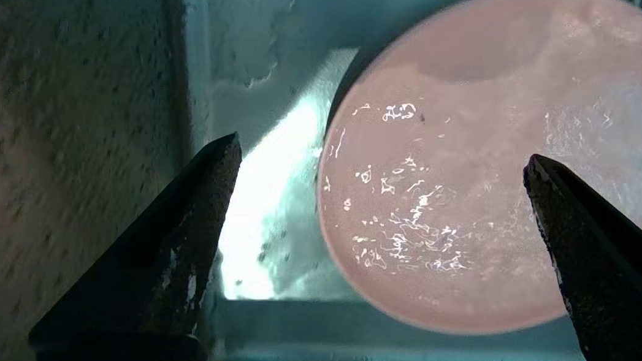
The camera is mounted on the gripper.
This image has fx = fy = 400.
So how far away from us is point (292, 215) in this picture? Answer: About 9.3 in from the camera.
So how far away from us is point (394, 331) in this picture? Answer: About 11.0 in from the camera.
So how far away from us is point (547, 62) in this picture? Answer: About 6.9 in from the camera.
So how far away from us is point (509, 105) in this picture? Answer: About 7.5 in from the camera.
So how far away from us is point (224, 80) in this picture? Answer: About 7.8 in from the camera.
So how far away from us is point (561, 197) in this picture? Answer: About 3.6 in from the camera.
